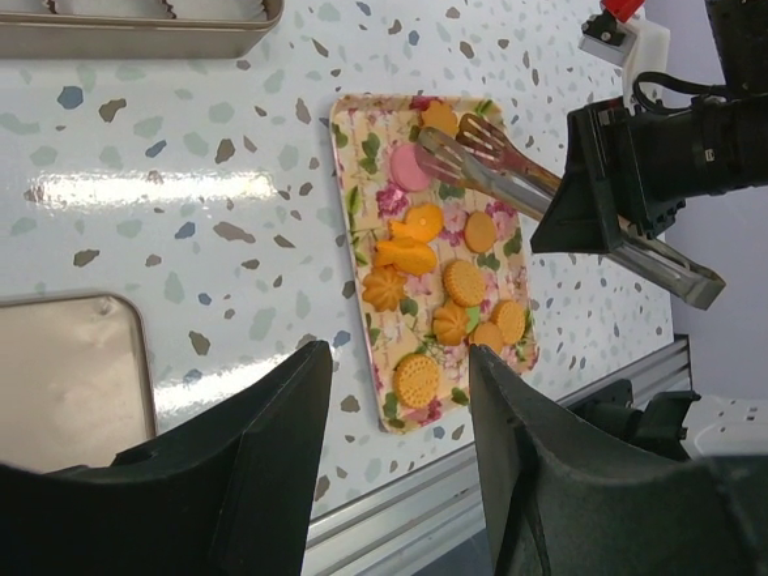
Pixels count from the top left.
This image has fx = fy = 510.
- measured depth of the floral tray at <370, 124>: 448 mm
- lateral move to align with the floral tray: left 39 mm
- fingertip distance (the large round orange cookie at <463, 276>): 344 mm
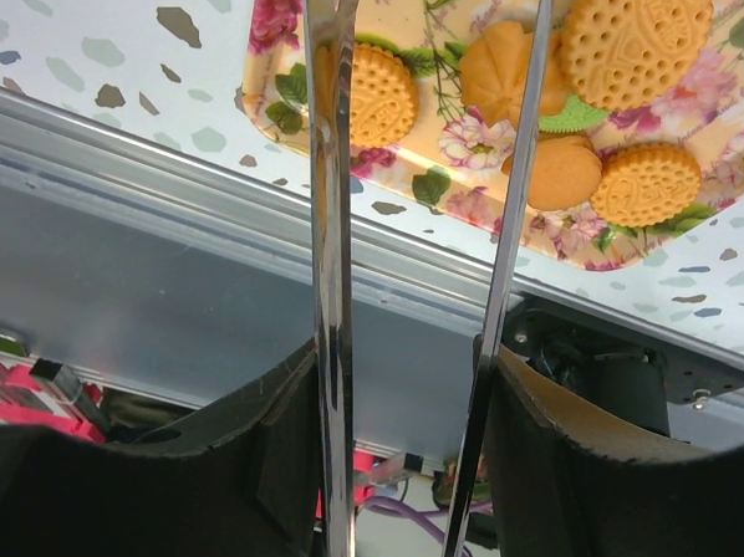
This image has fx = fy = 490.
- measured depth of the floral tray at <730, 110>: 193 mm
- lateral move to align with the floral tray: right 130 mm
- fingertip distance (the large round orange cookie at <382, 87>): 108 mm
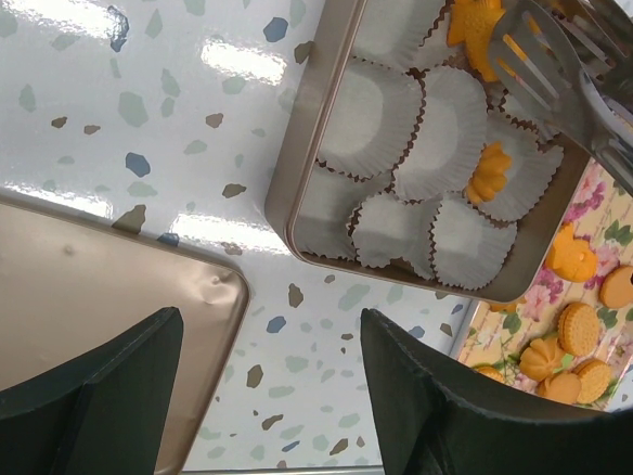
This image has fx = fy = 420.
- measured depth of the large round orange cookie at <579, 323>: 370 mm
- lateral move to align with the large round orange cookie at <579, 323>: right 262 mm
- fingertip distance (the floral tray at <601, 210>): 348 mm
